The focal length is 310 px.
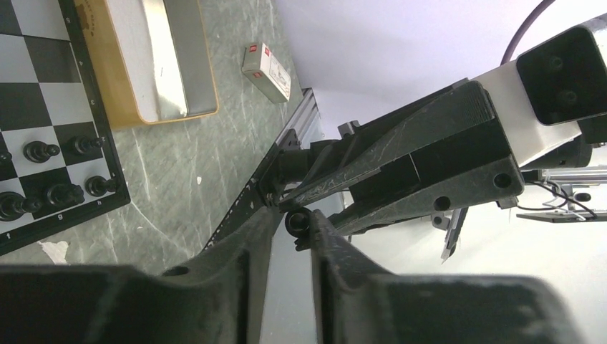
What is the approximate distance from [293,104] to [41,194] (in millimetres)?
541

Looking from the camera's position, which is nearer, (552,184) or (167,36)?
(167,36)

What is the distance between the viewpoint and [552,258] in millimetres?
804

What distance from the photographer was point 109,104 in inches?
10.59

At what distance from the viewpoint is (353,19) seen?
0.684m

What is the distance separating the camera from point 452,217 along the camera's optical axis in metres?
0.759

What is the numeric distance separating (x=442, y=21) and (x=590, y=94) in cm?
59.2

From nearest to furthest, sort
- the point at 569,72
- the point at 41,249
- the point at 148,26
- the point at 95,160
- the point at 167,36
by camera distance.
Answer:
the point at 569,72
the point at 41,249
the point at 95,160
the point at 148,26
the point at 167,36

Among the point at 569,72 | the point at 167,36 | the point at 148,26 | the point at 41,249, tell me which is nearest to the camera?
the point at 569,72

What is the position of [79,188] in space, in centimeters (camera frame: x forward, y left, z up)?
(22.1, 16.1, -1.0)

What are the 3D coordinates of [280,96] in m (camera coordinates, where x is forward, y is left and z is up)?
(0.583, 0.042, 0.146)

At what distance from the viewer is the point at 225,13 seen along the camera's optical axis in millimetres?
472

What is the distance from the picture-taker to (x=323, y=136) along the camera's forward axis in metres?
0.885

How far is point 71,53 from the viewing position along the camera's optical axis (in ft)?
0.805

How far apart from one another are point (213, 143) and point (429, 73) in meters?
0.535

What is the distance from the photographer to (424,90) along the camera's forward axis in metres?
0.735

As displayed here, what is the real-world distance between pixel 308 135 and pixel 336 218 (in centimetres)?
61.2

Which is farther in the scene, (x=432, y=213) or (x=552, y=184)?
(x=552, y=184)

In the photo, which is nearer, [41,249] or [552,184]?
[41,249]

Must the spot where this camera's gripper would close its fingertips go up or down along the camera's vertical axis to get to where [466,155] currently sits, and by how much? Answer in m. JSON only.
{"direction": "up", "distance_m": 0.028}

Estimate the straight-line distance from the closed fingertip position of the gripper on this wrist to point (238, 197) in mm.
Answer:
344

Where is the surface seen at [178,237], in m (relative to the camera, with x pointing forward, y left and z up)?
(0.363, 0.146, -0.075)

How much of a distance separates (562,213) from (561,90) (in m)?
0.661

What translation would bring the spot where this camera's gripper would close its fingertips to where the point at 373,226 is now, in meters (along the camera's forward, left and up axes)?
(0.023, -0.045, -0.011)

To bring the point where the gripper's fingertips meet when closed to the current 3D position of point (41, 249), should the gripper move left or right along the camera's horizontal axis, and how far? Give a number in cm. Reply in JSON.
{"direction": "left", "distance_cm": 19.4}

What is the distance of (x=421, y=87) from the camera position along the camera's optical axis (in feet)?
2.404
